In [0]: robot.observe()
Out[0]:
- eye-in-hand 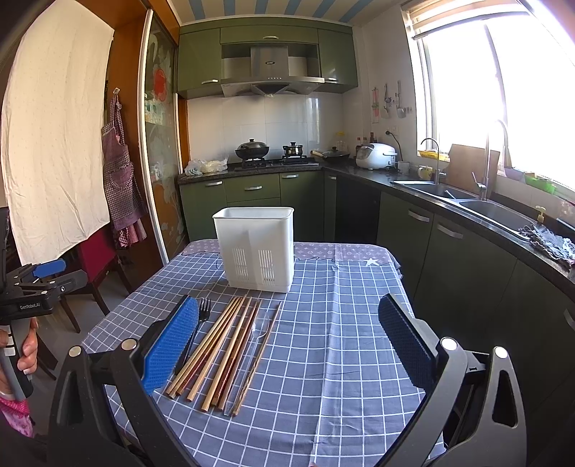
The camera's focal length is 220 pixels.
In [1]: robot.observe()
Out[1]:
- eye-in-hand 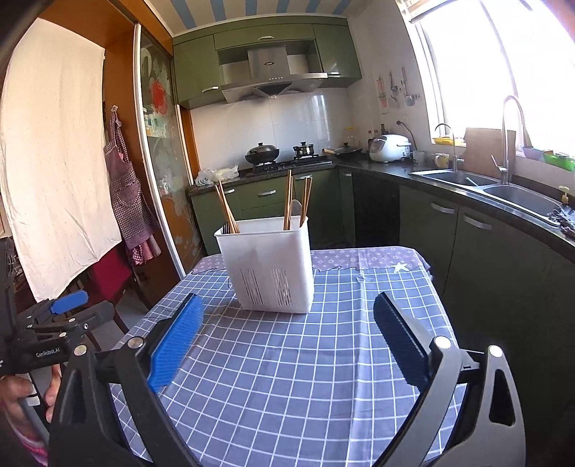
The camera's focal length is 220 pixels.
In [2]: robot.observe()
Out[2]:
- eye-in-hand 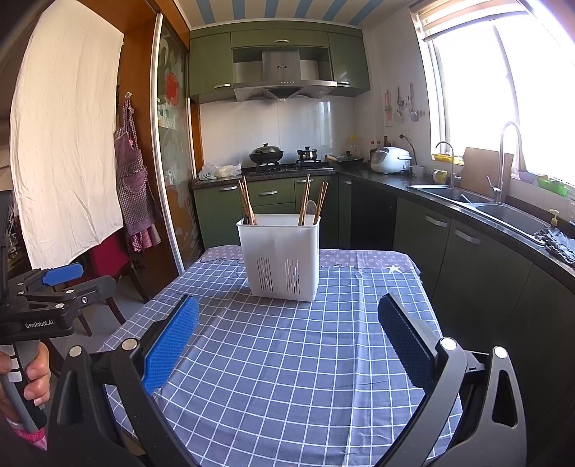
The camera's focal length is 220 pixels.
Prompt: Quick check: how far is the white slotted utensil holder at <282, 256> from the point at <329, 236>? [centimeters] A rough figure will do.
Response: Close to 177 cm.

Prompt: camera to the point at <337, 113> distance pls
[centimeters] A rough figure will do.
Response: 216 cm.

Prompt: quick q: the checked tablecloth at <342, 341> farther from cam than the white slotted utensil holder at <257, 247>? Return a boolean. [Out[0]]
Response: false

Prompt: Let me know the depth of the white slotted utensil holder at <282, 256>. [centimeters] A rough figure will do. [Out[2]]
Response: About 38 cm.

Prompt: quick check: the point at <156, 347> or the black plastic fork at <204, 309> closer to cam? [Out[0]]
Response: It's the point at <156, 347>.

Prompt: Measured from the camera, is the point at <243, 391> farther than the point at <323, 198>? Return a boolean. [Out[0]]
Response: false

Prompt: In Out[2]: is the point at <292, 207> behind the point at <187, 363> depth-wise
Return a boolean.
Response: true

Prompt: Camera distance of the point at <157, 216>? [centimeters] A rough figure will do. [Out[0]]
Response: The point at <157, 216> sits about 129 cm away.

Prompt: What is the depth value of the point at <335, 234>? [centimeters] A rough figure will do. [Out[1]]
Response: I'd estimate 205 cm.

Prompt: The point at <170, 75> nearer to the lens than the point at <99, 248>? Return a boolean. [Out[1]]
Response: false

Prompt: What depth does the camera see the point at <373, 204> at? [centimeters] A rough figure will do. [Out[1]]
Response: 131 cm or so.

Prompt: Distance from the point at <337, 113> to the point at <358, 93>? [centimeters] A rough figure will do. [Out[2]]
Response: Around 34 cm, point to point.

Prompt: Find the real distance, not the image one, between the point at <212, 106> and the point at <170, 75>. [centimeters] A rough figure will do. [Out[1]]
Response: 61 cm

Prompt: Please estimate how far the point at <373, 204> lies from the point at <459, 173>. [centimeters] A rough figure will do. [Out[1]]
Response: Roughly 59 cm.

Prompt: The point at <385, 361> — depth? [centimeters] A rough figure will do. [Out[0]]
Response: Roughly 26 cm.

